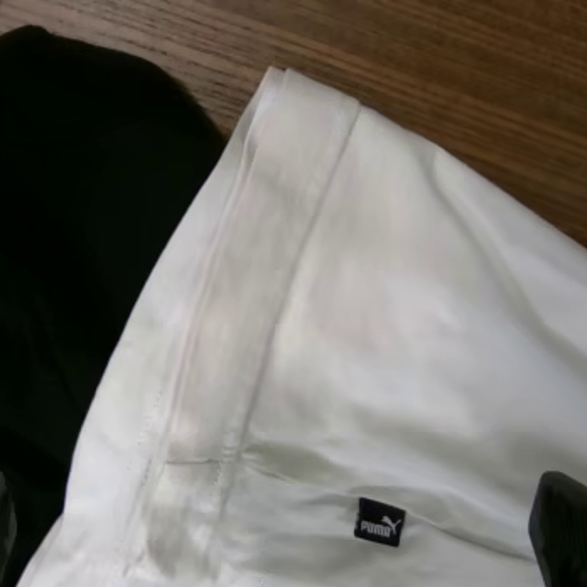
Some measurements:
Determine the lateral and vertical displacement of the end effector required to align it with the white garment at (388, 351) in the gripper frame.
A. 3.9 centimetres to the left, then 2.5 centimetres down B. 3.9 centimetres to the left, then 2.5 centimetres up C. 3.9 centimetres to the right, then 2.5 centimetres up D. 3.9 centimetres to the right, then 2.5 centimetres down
D
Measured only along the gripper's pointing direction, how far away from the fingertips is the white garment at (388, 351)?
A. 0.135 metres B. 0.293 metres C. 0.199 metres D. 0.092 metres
D
